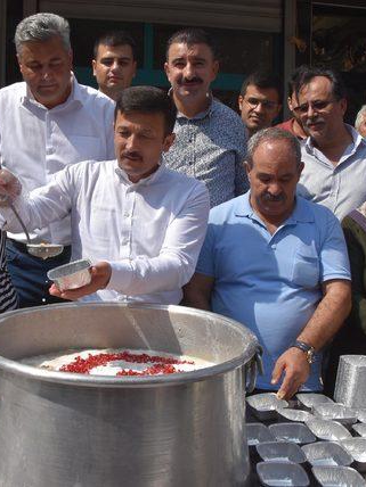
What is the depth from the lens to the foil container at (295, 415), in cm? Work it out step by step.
Edges: (278, 411), (313, 415)
Actual size parallel to the image plane ~ 8.8 cm
Size in pixels = sqrt((313 - 278)**2 + (415 - 411)**2) = 35 px
Focal length ~ 610 px
Distance = focal length * actual size / size in pixels = 610 * 8.8 / 35 = 153.4 cm
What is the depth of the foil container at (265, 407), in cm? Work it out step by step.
Edges: (247, 406), (289, 406)
Actual size parallel to the image plane ~ 10.6 cm
Size in pixels = 289 - 247 = 42 px
Distance = focal length * actual size / size in pixels = 610 * 10.6 / 42 = 154.0 cm
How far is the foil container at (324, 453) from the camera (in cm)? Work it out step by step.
Edges: (303, 453), (350, 454)
Actual size parallel to the image plane ~ 10.0 cm
Size in pixels = sqrt((350 - 303)**2 + (454 - 453)**2) = 47 px
Distance = focal length * actual size / size in pixels = 610 * 10.0 / 47 = 129.8 cm
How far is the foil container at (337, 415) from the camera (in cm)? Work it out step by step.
Edges: (312, 407), (357, 421)
Actual size parallel to the image plane ~ 11.7 cm
Size in pixels = sqrt((357 - 312)**2 + (421 - 407)**2) = 47 px
Distance = focal length * actual size / size in pixels = 610 * 11.7 / 47 = 151.9 cm
